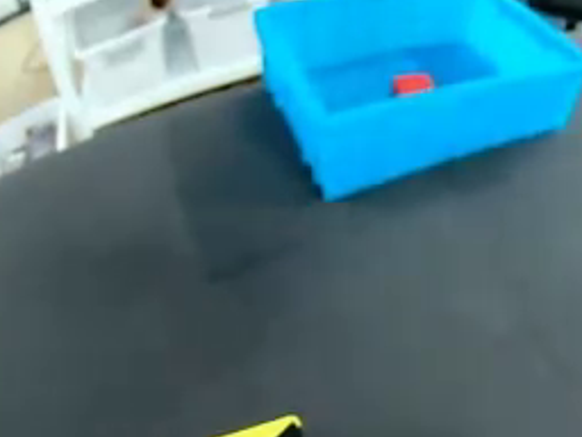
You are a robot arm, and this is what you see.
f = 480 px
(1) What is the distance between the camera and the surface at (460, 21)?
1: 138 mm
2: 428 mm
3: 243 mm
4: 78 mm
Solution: 2: 428 mm
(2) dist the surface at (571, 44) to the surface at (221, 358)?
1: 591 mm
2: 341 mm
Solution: 2: 341 mm
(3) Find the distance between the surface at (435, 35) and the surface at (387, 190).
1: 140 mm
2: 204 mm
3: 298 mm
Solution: 2: 204 mm
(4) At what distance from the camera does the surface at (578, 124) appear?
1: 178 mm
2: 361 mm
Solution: 2: 361 mm
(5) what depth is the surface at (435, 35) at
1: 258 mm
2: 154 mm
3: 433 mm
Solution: 3: 433 mm
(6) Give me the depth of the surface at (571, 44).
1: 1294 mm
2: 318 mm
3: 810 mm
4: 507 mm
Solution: 2: 318 mm
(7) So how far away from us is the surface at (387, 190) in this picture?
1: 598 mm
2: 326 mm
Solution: 2: 326 mm
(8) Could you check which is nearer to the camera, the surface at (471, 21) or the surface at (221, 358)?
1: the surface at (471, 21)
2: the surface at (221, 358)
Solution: 2: the surface at (221, 358)
